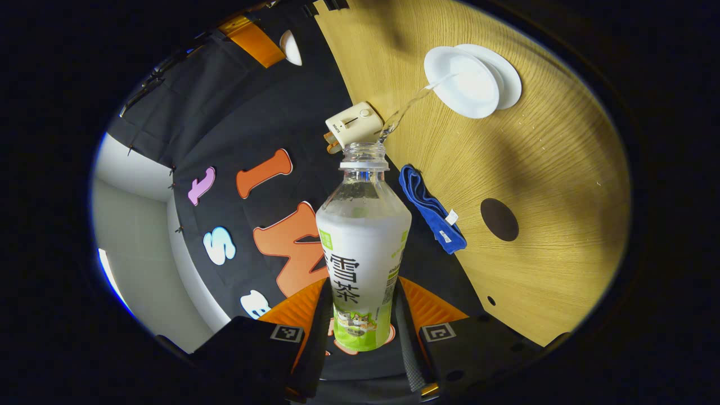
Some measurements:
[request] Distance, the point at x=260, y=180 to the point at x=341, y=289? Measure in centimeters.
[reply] 70.2 cm.
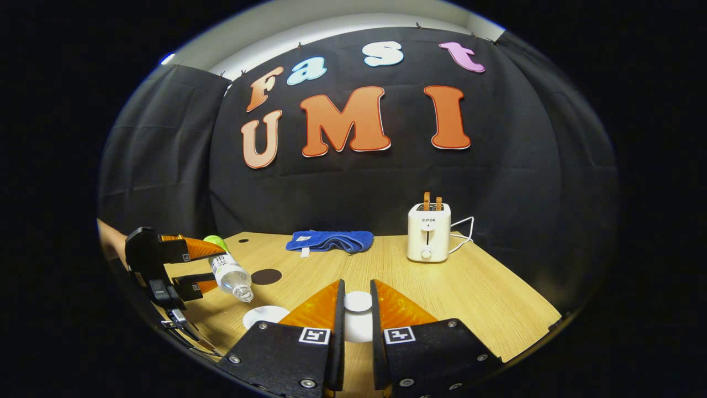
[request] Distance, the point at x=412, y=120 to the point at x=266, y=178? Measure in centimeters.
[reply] 71.9 cm.
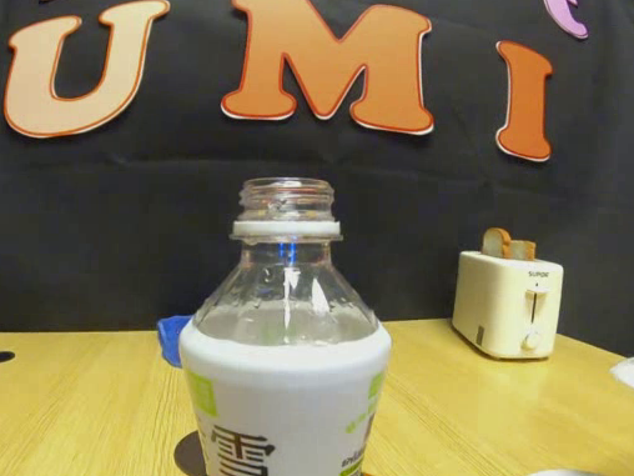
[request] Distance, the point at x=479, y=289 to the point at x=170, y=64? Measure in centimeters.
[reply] 62.9 cm.
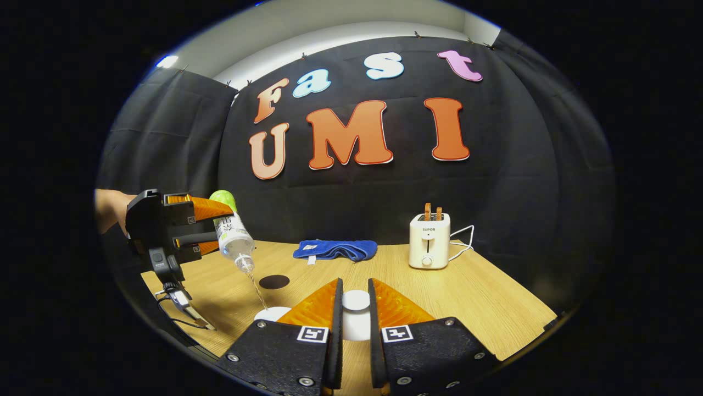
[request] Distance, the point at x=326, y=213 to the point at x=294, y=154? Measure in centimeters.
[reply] 35.6 cm.
